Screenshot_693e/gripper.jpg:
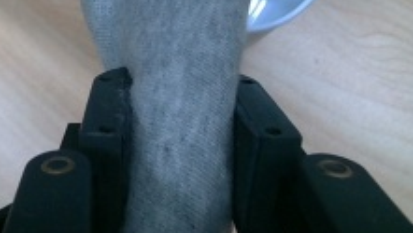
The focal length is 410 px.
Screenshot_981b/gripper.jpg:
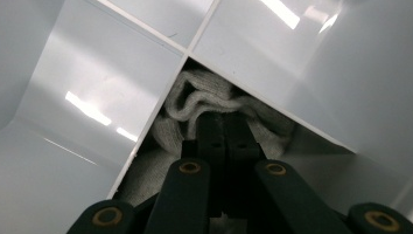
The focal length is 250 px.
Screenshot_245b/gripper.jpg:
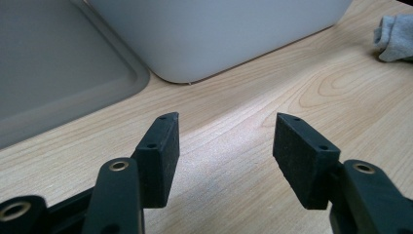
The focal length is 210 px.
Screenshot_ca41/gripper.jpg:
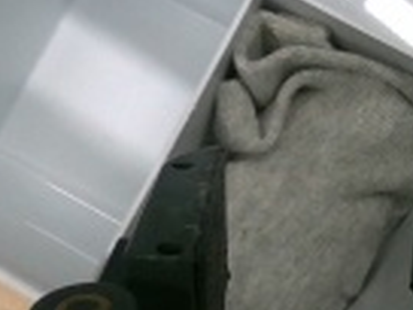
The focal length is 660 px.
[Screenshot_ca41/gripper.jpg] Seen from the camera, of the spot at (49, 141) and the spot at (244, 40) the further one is the spot at (49, 141).
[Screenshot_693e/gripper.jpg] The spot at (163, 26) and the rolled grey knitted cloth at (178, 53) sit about 6 millimeters from each other.
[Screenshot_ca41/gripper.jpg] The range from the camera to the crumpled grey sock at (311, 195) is 162 millimeters.
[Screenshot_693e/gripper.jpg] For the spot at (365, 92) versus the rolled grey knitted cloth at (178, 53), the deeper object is the spot at (365, 92).
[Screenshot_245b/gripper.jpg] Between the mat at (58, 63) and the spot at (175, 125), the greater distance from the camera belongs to the mat at (58, 63).
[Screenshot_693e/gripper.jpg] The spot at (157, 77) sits 82 millimeters from the camera.
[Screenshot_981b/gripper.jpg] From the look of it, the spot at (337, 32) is 122 millimeters from the camera.
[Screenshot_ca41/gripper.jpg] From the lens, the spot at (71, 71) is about 208 millimeters away.
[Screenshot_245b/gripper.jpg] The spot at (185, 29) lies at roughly 142 millimeters from the camera.
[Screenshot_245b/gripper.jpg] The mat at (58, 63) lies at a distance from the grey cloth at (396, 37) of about 343 millimeters.
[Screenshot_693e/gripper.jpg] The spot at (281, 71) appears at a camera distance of 237 millimeters.
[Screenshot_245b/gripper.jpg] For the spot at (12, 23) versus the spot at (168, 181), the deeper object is the spot at (12, 23).
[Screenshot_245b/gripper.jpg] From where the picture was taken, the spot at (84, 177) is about 120 millimeters away.
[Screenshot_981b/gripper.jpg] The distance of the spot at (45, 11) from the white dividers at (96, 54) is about 26 millimeters.
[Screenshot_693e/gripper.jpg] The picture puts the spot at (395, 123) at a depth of 243 millimeters.
